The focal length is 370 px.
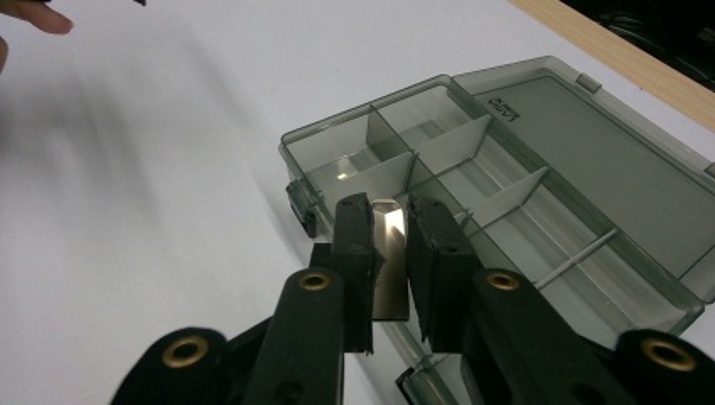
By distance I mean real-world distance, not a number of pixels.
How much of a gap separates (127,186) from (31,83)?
0.482 feet

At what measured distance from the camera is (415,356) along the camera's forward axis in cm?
15.8

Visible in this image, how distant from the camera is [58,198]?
23.5 centimetres

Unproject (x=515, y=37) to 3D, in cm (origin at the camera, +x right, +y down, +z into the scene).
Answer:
(15.7, -16.3, 36.2)

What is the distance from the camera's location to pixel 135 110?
0.28m

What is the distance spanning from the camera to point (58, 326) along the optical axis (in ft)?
0.63

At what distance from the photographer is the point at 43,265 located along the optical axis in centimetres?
21.0

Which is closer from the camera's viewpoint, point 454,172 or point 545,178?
point 545,178

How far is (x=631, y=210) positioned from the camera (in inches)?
9.66

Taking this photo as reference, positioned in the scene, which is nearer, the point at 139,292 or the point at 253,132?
the point at 139,292

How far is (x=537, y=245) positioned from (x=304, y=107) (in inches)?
7.74

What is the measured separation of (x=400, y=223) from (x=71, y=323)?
19.7cm

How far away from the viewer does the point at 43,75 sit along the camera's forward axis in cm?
29.9

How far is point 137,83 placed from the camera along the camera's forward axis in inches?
11.76

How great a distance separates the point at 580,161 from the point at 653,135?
0.07 m

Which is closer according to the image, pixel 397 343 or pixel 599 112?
pixel 397 343

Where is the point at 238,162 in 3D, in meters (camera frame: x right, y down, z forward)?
(-0.083, -0.027, 0.258)
